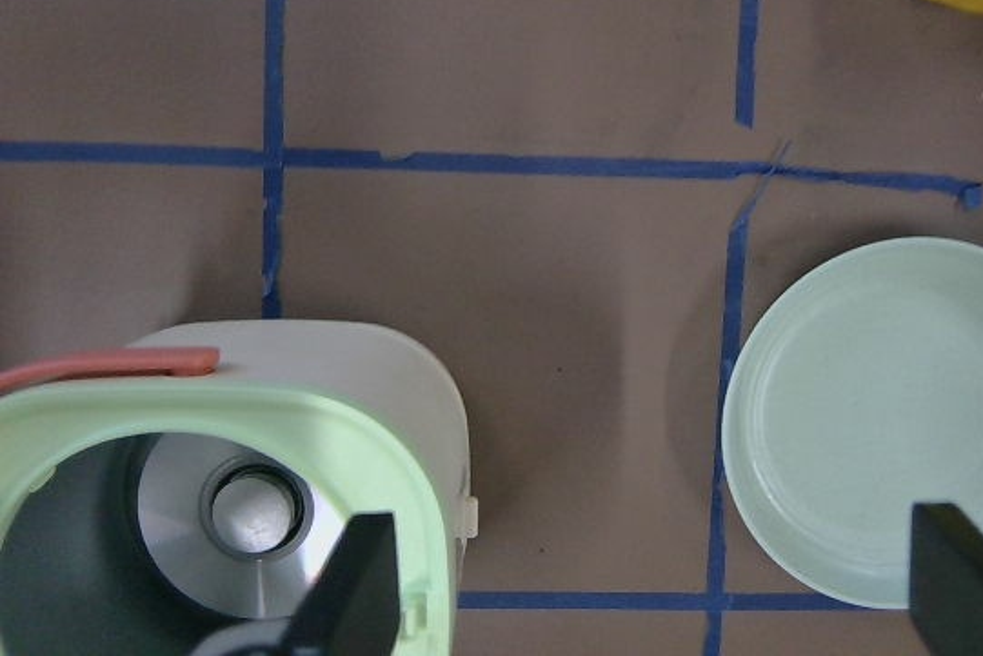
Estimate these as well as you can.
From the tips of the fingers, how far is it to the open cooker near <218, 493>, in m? Roughly 0.312 m.
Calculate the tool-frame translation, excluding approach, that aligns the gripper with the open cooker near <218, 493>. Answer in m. 0.187 m to the left; 0.093 m down.
